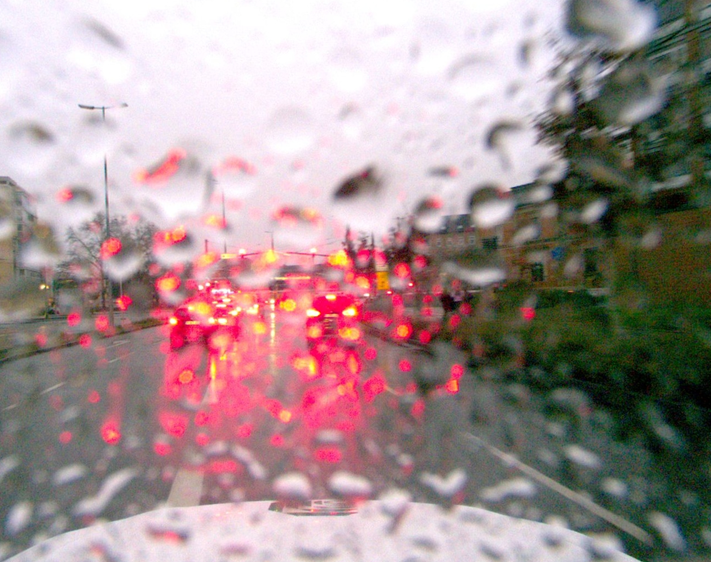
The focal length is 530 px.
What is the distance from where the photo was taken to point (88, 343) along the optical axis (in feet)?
64.8

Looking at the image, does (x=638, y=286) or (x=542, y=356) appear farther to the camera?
(x=638, y=286)

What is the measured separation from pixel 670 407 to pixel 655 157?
3909mm

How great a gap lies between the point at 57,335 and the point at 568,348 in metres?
19.9

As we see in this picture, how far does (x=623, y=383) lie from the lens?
867 cm

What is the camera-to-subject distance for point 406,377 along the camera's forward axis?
26.6 metres

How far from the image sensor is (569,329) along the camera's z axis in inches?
433

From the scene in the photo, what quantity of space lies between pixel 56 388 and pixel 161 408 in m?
3.30

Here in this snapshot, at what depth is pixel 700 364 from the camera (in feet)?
23.9

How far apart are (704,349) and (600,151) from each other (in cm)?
325

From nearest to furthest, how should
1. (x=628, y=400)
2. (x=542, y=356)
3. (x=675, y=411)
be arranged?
(x=675, y=411), (x=628, y=400), (x=542, y=356)

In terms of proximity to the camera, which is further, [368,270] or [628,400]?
[368,270]

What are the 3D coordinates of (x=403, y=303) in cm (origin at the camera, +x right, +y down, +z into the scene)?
(220, 115, 2705)

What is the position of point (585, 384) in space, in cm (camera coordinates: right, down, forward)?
(365, 167, 899)

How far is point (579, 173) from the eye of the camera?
9.21 metres

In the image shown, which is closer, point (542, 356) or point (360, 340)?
point (542, 356)

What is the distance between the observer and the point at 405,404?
86.6 feet

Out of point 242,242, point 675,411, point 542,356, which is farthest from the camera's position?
point 242,242

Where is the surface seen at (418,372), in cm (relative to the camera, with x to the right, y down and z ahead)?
(293, 448, 2669)

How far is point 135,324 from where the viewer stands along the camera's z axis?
31406 mm

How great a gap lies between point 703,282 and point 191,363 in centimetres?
2403

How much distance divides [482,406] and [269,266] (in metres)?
45.0

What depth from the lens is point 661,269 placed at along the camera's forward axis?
2885cm
